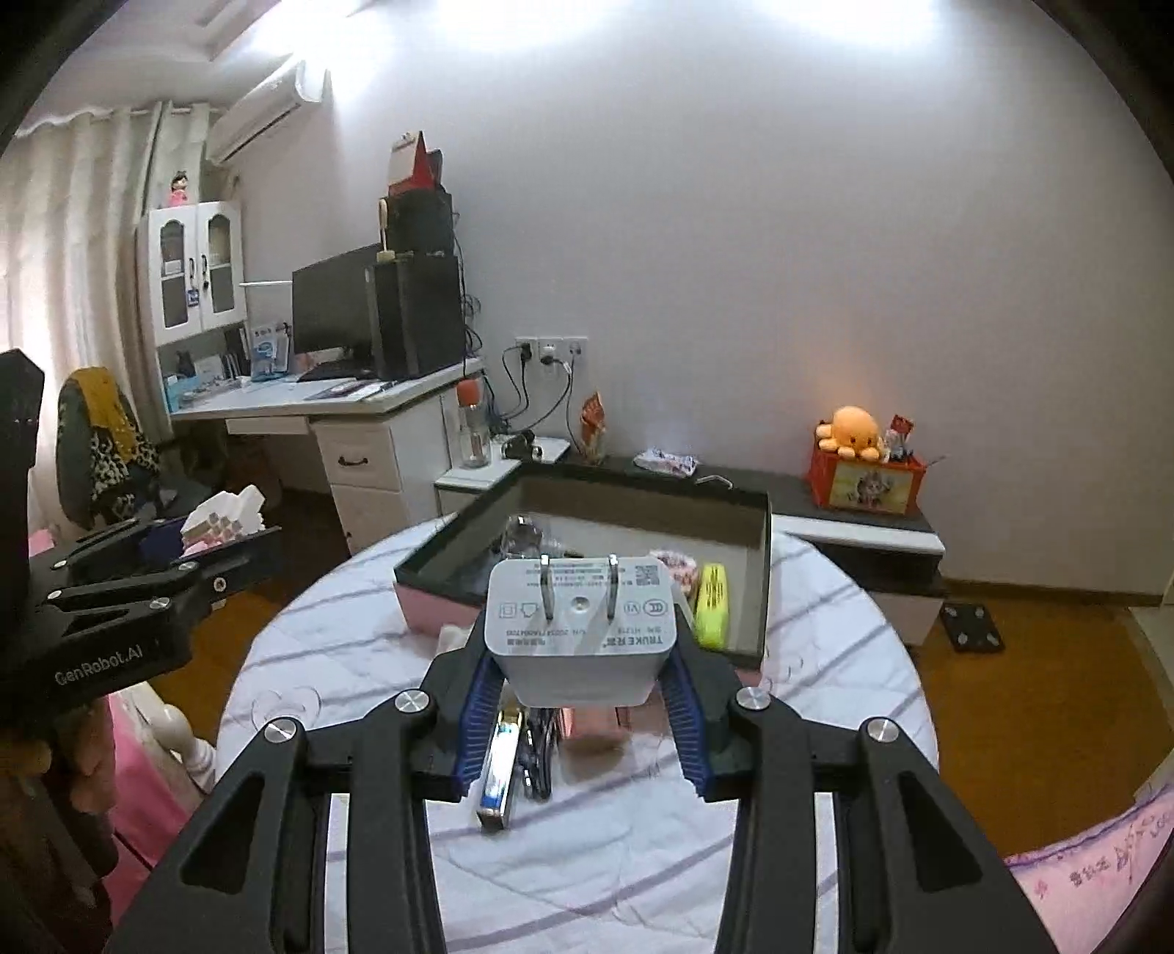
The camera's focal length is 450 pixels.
the white wall charger @ (580,623) est. width (inches):
1.7
the white wall charger @ (580,623)–the rose-gold can @ (593,722) distance (inches):
6.3
